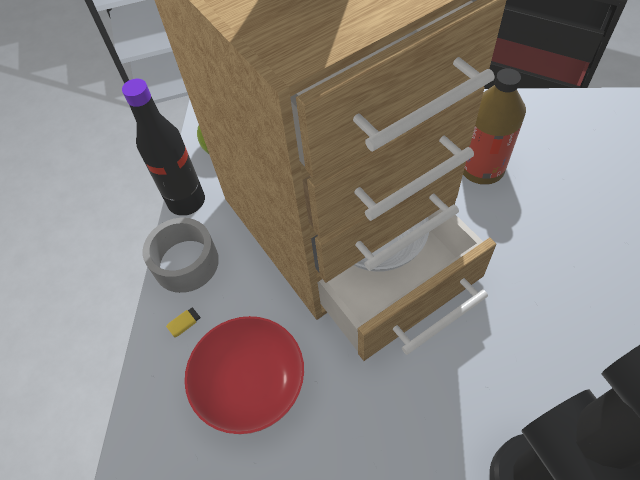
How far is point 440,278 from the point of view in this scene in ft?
2.143

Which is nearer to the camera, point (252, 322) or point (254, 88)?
point (254, 88)

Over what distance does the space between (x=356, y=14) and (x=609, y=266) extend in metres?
0.530

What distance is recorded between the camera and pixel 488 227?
0.799 metres

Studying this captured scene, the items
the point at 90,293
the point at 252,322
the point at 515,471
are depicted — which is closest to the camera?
the point at 515,471

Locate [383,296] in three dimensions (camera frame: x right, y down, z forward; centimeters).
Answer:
(8.5, 7.6, 73.8)

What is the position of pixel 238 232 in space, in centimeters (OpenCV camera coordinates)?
(-12.1, -1.1, 82.2)

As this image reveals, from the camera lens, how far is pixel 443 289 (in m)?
0.677

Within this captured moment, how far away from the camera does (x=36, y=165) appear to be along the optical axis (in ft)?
6.326

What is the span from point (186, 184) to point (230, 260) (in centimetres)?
12.6

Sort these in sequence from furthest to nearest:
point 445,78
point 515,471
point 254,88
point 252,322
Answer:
point 252,322 > point 515,471 > point 445,78 > point 254,88

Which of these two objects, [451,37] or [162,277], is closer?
[451,37]

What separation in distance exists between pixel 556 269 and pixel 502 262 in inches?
2.83

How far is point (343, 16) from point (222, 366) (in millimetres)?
458

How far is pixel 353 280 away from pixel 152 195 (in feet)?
4.083

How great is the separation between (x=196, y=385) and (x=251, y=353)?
3.14 inches

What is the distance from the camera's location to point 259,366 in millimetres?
707

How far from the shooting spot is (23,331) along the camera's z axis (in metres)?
1.593

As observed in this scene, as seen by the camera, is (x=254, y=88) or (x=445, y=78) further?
(x=445, y=78)

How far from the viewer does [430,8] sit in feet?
1.428

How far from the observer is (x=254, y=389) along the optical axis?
692mm

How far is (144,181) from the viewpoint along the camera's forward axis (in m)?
1.859

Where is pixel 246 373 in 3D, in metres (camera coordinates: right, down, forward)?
(-0.094, 0.170, 0.703)
